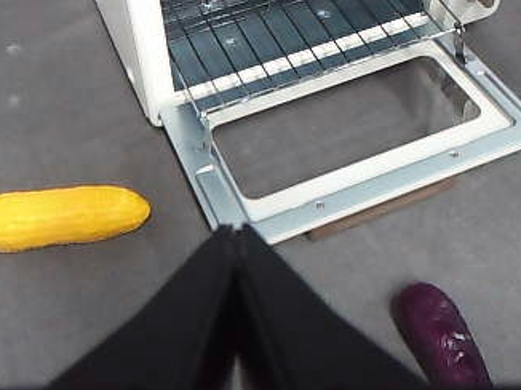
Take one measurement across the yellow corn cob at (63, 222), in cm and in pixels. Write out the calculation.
True size ≈ 4.2 cm
Endpoints: (59, 189), (66, 241)
Apparent size = √((66 − 59)² + (241 − 189)²) = 52 px
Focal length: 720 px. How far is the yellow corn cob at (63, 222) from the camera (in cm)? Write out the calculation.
Distance from the camera = focal length × true size / apparent size = 720 × 4.2 / 52 = 58.2 cm
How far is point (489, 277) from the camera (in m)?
0.57
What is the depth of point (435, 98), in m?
0.69
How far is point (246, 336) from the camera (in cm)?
10.7
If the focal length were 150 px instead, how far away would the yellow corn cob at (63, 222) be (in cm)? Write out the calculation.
Distance from the camera = focal length × true size / apparent size = 150 × 4.2 / 52 = 12.1 cm
